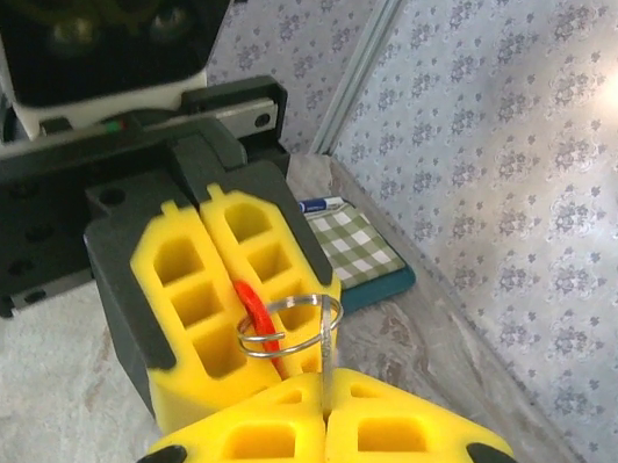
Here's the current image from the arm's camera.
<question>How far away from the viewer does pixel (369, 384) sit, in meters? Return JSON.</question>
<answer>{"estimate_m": 0.082}</answer>
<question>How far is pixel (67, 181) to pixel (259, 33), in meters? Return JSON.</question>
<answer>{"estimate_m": 0.728}</answer>
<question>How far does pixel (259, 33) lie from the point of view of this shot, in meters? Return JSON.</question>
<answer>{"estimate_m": 0.764}</answer>
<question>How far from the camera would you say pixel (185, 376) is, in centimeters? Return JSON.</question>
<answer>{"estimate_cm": 9.7}</answer>
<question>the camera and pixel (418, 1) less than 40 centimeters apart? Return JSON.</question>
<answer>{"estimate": false}</answer>
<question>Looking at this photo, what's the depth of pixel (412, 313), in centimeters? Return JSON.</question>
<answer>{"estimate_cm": 69.7}</answer>
